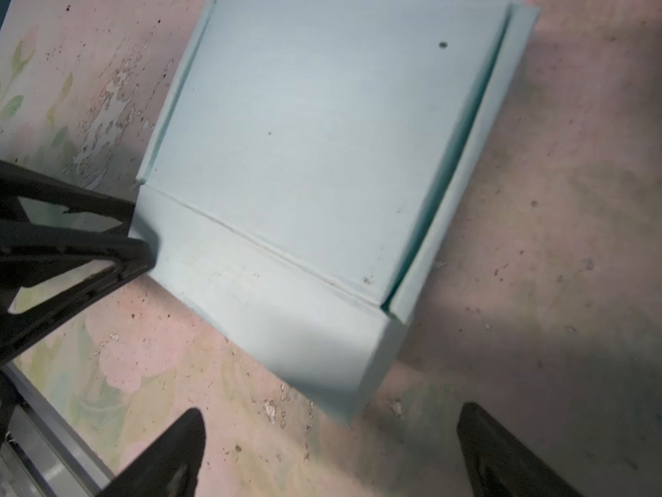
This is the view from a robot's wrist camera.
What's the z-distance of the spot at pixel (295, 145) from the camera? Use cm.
11.5 centimetres.
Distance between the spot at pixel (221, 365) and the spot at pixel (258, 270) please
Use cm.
8.2 centimetres.
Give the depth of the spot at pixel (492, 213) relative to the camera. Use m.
0.123 metres.
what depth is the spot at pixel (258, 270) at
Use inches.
4.4 inches.
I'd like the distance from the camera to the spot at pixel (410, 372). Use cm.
12.3 centimetres.
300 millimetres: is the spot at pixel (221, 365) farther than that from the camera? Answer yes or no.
No.
